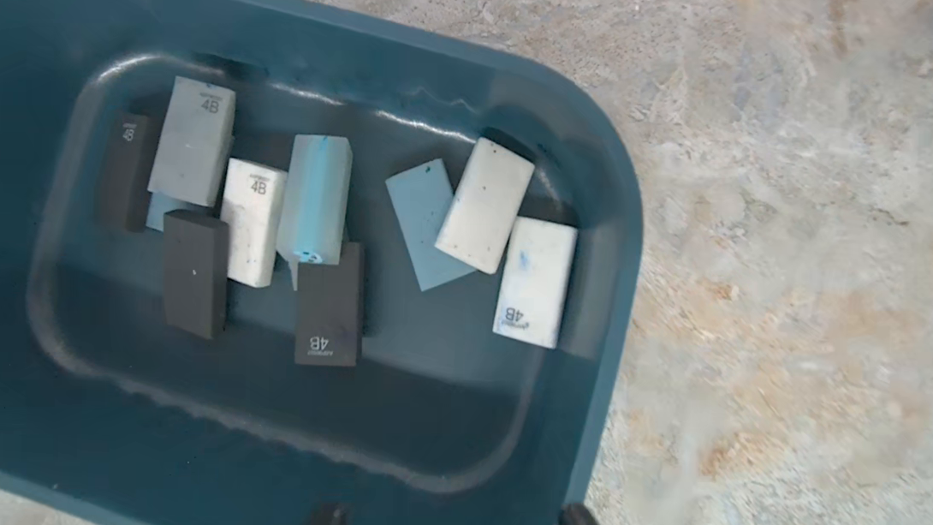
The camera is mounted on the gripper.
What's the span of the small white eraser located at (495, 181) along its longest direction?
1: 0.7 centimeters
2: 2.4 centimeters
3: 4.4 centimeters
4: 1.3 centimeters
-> 3
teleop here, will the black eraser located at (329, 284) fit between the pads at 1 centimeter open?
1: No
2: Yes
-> 1
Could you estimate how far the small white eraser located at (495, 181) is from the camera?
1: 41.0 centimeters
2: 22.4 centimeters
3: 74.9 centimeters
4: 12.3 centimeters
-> 2
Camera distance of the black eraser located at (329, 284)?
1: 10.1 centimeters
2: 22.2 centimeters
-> 2
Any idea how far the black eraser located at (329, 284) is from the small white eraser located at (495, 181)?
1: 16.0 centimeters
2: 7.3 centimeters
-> 2
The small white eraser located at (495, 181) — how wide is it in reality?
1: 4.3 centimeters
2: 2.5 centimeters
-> 2
